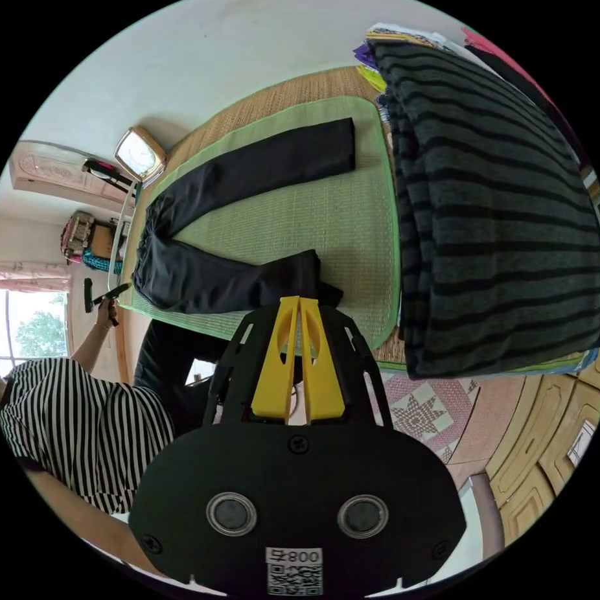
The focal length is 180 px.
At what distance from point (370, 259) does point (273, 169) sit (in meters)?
0.318

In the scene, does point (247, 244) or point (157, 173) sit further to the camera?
point (157, 173)

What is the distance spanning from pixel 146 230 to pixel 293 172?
753 millimetres

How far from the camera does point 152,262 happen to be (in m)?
0.580

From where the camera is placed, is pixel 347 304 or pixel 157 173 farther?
pixel 157 173

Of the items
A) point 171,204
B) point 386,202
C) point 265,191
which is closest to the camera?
point 386,202

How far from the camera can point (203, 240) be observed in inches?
18.88

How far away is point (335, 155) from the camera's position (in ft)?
1.008

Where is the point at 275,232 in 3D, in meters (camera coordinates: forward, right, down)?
(0.378, -0.054, -0.147)

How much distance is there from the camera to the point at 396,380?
767 millimetres

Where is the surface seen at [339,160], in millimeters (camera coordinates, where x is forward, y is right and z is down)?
(304, 81, -286)

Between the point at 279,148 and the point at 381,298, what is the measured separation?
17.10 inches

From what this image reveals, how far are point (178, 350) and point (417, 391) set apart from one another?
108.3cm

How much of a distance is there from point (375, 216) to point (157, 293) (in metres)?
0.701

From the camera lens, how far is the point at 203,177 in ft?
1.577

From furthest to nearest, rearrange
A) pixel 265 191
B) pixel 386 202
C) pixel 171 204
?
pixel 171 204
pixel 265 191
pixel 386 202

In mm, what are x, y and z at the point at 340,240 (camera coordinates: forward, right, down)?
(320, 75, -109)

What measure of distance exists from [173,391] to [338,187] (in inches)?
27.40

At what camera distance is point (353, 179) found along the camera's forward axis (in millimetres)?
309

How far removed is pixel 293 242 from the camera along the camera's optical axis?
14.13 inches

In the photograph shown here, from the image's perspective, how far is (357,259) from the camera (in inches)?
12.05

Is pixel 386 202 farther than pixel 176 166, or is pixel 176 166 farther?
pixel 176 166

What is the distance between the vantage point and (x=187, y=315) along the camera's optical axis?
460mm
